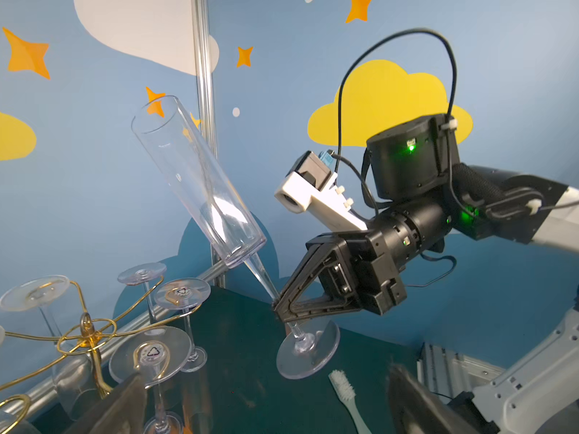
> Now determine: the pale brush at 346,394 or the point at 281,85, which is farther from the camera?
point at 281,85
